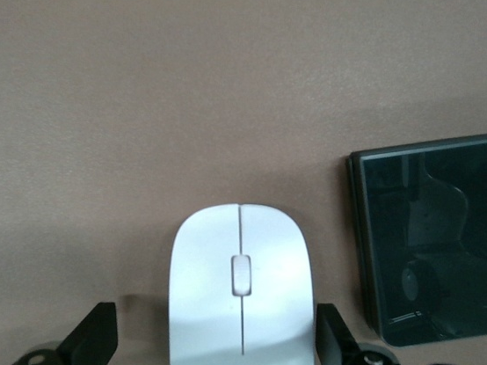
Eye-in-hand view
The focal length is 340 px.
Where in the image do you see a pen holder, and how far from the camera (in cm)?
not in the image

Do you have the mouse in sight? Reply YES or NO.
YES

